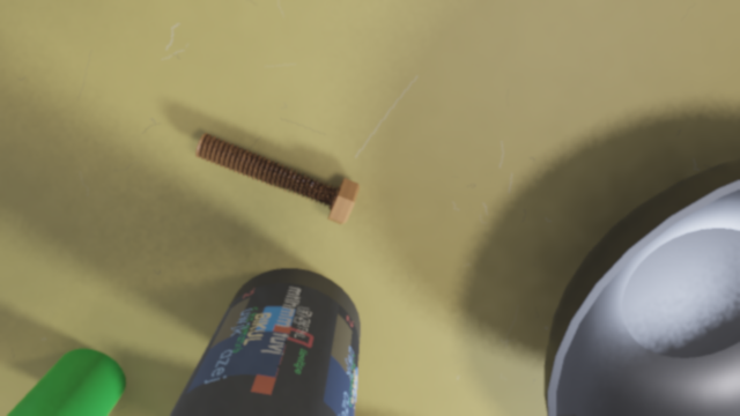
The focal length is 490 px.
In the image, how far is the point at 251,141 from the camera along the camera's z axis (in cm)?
22.0

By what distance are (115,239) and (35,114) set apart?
0.066 metres

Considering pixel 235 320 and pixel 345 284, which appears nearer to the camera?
pixel 235 320

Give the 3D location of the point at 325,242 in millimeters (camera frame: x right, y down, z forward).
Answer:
(-22, 17, 237)

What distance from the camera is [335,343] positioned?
206 millimetres

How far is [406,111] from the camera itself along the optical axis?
0.212m

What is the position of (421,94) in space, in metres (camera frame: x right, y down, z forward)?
(0.022, -0.049, 0.209)

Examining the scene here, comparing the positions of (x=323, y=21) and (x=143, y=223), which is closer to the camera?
(x=323, y=21)

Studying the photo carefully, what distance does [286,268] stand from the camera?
24.2 cm

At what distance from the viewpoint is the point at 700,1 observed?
0.193m

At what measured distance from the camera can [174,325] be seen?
0.846 ft

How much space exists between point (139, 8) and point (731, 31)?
0.788 feet

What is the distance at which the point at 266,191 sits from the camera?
0.749ft

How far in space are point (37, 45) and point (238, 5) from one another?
8.9 centimetres

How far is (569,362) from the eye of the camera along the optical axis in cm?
22.8
